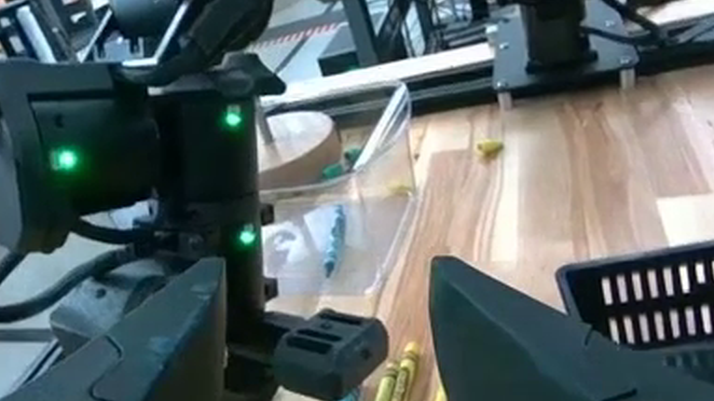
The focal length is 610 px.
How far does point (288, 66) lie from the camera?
3.480 meters

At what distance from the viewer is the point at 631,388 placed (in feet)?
0.217

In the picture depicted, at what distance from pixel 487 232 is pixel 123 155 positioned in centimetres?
28.3

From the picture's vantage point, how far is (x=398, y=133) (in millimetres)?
434

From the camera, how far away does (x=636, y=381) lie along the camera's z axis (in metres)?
0.068

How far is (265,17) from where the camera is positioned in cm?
28.0

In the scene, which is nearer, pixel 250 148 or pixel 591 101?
pixel 250 148

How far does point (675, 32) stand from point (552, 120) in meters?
0.157

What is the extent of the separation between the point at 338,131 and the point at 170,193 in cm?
39.9

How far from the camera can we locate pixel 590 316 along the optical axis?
0.322 metres

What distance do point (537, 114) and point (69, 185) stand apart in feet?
1.507

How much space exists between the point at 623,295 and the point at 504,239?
129mm

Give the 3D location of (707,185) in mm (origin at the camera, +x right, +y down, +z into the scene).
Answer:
(231, -10, 434)

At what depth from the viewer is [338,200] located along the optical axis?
38.4 centimetres

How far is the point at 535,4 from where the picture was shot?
22.95 inches

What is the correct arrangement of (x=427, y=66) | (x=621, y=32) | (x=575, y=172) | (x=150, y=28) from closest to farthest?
(x=150, y=28) → (x=575, y=172) → (x=621, y=32) → (x=427, y=66)

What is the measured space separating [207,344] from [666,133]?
497 mm

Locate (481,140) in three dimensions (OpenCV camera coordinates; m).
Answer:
(0.113, -0.056, 0.576)

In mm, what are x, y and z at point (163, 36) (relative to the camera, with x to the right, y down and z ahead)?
(-89, -76, 267)

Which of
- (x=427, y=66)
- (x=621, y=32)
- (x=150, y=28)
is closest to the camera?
(x=150, y=28)

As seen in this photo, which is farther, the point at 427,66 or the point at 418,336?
the point at 427,66

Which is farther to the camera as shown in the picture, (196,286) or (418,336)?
(418,336)

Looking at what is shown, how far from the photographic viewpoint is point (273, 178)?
0.577 meters
